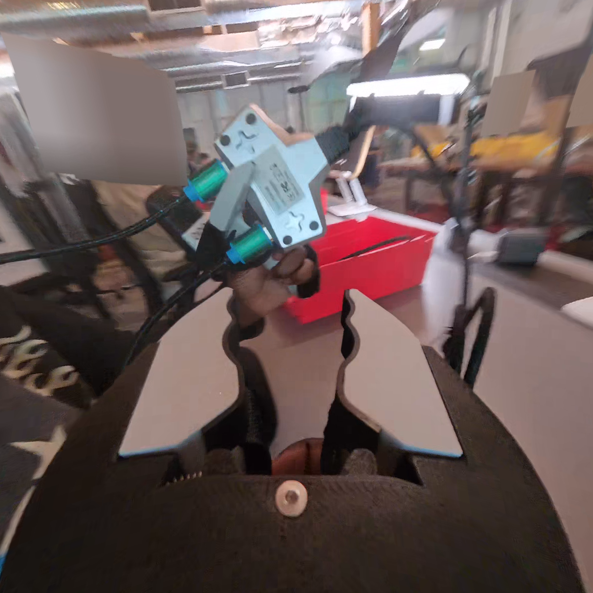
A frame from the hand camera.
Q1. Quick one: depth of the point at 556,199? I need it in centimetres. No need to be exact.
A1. 132 centimetres

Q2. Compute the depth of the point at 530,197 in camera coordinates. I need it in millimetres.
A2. 2490 millimetres

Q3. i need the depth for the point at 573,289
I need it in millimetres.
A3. 471 millimetres

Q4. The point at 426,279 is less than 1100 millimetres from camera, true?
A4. Yes

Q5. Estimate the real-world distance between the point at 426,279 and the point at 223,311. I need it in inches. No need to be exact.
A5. 22 inches

